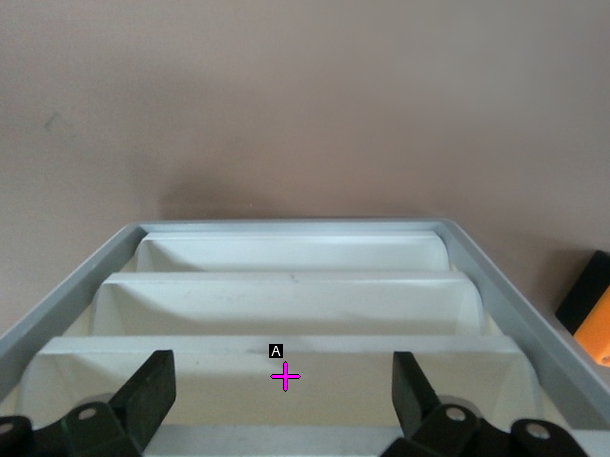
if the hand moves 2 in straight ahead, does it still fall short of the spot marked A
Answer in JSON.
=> {"answer": false}
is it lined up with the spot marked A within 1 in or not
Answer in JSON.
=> {"answer": true}
